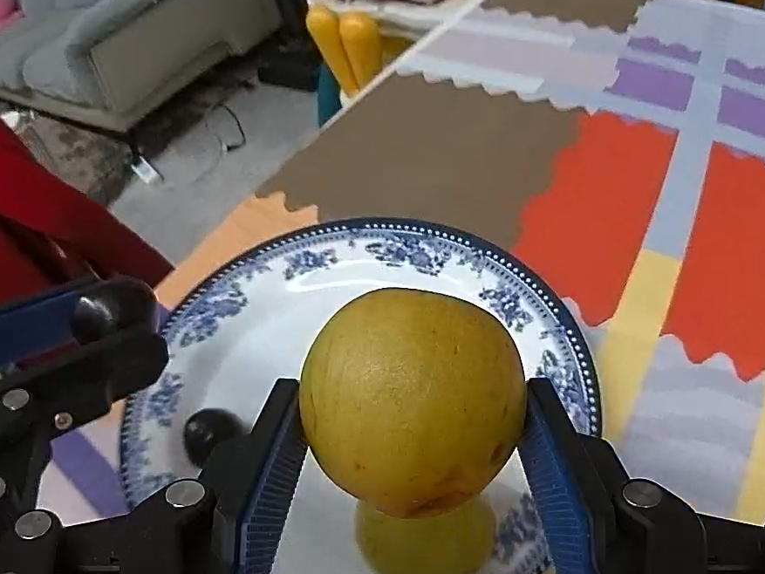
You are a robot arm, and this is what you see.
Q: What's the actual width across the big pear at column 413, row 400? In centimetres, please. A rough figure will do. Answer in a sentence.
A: The breadth of the big pear at column 413, row 400 is about 5 cm.
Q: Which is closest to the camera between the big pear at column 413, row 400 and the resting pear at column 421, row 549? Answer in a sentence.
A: Looking at the big pear at column 413, row 400 and the resting pear at column 421, row 549, the camera sits closer to the big pear.
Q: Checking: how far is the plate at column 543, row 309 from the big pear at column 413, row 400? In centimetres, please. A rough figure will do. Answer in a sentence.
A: Taking depth into account, the plate and the big pear at column 413, row 400 are 16 cm apart.
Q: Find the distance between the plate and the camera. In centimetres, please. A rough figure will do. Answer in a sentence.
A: The plate has a depth from the camera of 24 cm.
